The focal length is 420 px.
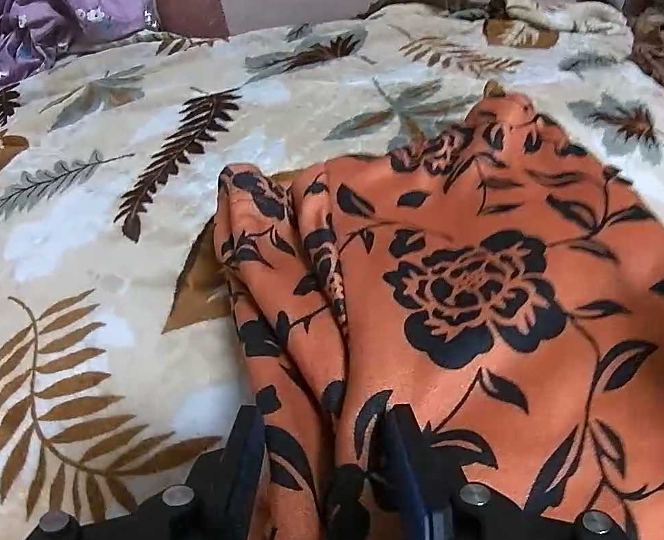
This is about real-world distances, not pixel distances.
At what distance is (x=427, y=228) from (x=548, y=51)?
479 mm

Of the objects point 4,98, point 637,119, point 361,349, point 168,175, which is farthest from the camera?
point 4,98

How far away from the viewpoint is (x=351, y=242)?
0.593 ft

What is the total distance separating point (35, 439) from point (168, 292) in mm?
118

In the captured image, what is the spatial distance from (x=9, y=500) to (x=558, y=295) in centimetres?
27.9

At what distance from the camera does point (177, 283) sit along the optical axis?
0.790 ft

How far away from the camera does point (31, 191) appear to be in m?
0.316

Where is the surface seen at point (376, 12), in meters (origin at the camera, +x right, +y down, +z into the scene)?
(0.068, -0.383, 0.533)

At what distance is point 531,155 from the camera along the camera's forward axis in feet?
0.766

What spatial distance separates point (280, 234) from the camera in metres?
0.194

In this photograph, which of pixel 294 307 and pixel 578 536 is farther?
pixel 294 307

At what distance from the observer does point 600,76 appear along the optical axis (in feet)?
1.413

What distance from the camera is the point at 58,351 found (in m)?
0.208

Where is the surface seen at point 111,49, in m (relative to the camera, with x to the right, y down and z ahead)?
(-0.310, -0.325, 0.480)

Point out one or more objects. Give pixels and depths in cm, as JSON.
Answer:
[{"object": "crumpled purple cloth", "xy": [38, 20], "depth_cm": 40.3}, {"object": "leaf-patterned blanket", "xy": [51, 251], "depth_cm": 26.7}]

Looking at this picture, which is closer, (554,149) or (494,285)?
(494,285)

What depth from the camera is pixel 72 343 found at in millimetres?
212

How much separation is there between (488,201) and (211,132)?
257 mm
